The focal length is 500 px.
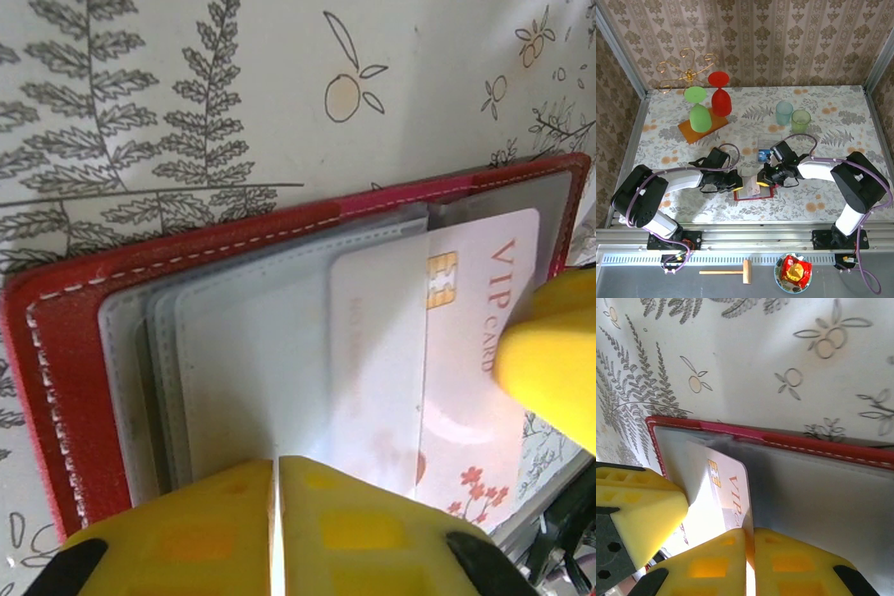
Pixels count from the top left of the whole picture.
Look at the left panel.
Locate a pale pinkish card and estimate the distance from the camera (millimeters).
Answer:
(454,364), 119 millimeters

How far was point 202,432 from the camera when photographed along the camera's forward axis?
80 mm

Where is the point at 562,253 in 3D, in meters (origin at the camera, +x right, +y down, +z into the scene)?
(0.083, -0.014, 0.162)

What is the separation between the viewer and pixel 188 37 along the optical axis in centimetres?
6.4

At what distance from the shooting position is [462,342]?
0.389 feet

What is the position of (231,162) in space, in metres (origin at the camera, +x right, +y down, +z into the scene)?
(-0.010, -0.021, 0.076)

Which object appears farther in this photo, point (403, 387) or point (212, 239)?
point (403, 387)

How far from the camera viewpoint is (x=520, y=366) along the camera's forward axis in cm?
12.0

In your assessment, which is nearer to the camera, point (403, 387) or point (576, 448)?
point (403, 387)

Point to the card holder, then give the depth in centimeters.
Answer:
(64, 378), 6.5 centimeters

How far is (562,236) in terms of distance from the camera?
0.156 meters

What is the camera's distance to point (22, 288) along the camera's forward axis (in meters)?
0.059

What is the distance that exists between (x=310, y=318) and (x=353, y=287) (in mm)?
11

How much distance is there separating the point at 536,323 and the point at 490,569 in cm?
7.4

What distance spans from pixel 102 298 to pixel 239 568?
0.123ft

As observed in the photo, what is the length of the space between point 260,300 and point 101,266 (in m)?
0.025

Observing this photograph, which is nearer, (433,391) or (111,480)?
(111,480)

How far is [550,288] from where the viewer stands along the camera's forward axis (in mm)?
133

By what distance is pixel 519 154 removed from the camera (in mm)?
136
